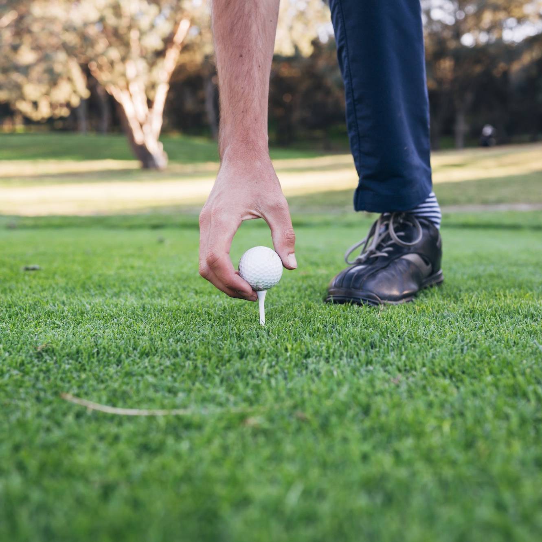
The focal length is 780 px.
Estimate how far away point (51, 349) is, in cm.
77.2
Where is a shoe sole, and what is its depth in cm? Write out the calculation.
Location: (374, 298)
Endpoints: (325, 301), (443, 281)
Size in the image = sqrt((443 - 325)^2 + (301 - 281)^2) = 120 px
Real size: about 14.7 cm
Distance from the camera = focal length * real size / size in the image = 780 * 14.7 / 120 = 95.5 cm
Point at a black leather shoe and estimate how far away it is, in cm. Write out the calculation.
Location: (390, 262)
Endpoints: (327, 301), (438, 231)
Size in the image = sqrt((438 - 327)^2 + (301 - 231)^2) = 131 px
Real size: about 17.4 cm
Distance from the camera = focal length * real size / size in the image = 780 * 17.4 / 131 = 103.6 cm
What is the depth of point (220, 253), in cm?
79.5
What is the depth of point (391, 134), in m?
1.017
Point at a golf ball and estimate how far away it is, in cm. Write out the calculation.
Location: (260, 268)
Endpoints: (246, 251), (275, 283)
Size in the image = sqrt((275 - 246)^2 + (283 - 251)^2) = 43 px
Real size: about 4.7 cm
Distance from the camera = focal length * real size / size in the image = 780 * 4.7 / 43 = 85.3 cm
